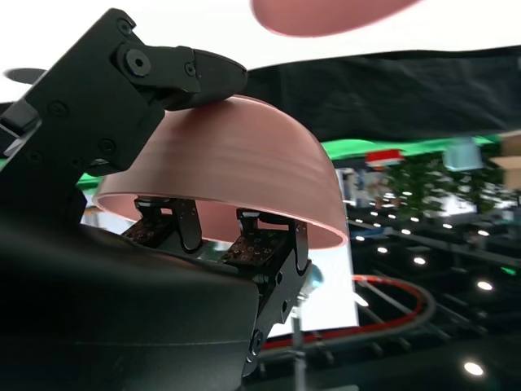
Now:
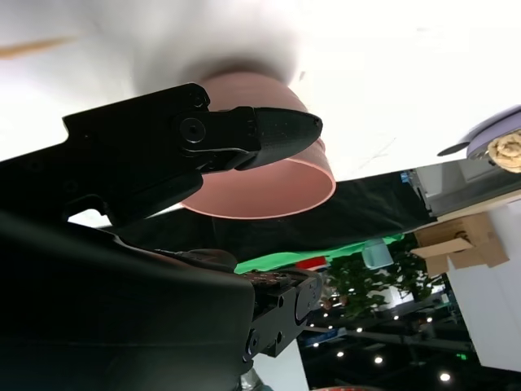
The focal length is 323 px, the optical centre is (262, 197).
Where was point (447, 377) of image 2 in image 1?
[488, 286]
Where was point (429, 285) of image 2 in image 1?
[497, 199]
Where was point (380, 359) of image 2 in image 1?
[421, 260]
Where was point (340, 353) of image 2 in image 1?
[382, 249]
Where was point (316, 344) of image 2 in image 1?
[361, 238]
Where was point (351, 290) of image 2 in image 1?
[406, 193]
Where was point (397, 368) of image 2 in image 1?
[437, 270]
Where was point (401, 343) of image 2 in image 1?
[447, 250]
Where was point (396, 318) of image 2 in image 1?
[447, 226]
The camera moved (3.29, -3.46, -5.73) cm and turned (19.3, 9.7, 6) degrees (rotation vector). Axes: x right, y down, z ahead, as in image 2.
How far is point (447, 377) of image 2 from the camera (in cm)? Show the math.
In image 1: (488, 286)
Lens distortion: small
Corrected for the turn = (488, 286) rotated by (-19.3, -9.7, -6) degrees = (453, 378)
Disparity in x = 453 - 447 = 6 px, too small to triangulate
Depth ≈ 415.5 cm
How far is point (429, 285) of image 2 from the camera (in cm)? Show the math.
In image 1: (497, 199)
Lens distortion: small
Corrected for the turn = (497, 199) rotated by (-19.3, -9.7, -6) degrees = (435, 285)
Disparity in x = 435 - 429 = 6 px, too small to triangulate
Depth ≈ 390.1 cm
